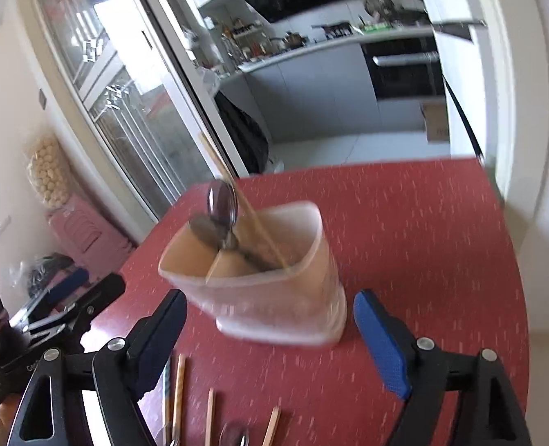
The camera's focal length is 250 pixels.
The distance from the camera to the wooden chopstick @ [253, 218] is 22.5 centimetres.
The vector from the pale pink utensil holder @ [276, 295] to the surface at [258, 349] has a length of 12.1 centimetres.
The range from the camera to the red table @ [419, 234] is 29.5 centimetres.
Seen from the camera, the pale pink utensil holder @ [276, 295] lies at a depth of 18.3 centimetres.
